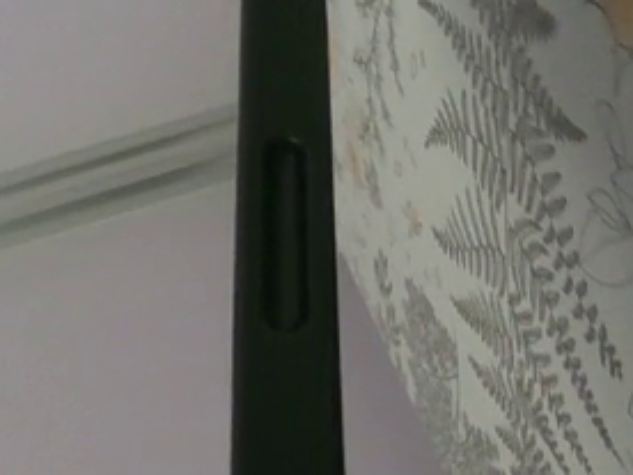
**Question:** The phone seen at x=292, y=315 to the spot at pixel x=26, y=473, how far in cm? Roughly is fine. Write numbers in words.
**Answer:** forty centimetres

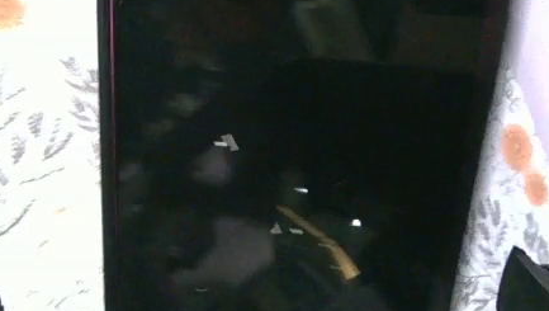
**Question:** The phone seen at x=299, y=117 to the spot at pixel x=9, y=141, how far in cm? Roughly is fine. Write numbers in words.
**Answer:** twenty-three centimetres

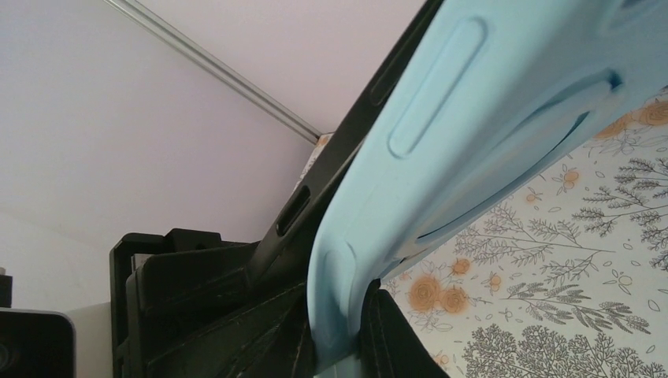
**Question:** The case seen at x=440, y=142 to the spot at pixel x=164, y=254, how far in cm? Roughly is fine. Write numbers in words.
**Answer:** eleven centimetres

